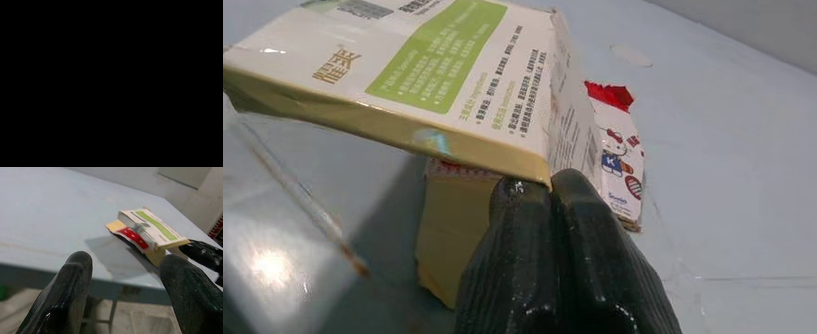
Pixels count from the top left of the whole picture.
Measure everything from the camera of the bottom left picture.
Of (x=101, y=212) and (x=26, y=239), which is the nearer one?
(x=26, y=239)

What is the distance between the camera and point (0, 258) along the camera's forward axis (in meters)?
0.20

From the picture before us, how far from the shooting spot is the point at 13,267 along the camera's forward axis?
0.20 m

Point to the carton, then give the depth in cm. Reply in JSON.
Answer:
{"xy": [152, 228], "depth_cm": 25.6}

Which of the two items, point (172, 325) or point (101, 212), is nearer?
point (101, 212)

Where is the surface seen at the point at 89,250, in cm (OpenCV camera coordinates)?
(-3.6, 0.0, 26.1)

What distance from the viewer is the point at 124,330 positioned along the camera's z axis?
903 millimetres

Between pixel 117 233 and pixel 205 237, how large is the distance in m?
0.42

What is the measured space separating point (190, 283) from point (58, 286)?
0.06 meters

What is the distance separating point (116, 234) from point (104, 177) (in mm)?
671

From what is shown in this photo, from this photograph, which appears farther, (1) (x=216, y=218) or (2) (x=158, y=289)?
(1) (x=216, y=218)

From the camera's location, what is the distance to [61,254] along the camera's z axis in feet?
0.76

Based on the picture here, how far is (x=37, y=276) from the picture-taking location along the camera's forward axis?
0.21m

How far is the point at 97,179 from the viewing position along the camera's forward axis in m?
0.85

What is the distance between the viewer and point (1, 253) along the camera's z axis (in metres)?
0.20

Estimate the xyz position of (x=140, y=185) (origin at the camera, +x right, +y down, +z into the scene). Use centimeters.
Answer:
(17.6, -39.0, 90.7)

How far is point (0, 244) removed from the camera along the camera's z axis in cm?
21.3

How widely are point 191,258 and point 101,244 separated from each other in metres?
0.16
